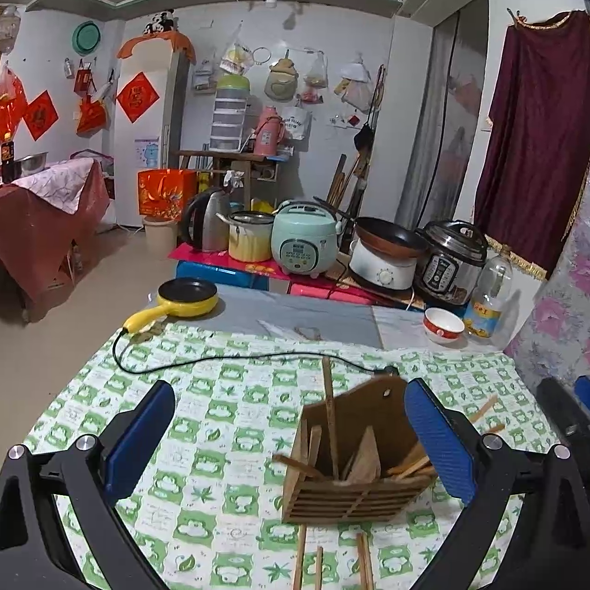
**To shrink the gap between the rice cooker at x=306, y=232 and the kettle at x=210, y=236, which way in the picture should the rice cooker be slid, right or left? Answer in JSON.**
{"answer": "left"}

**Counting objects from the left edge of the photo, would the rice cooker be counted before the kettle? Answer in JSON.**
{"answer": "no"}

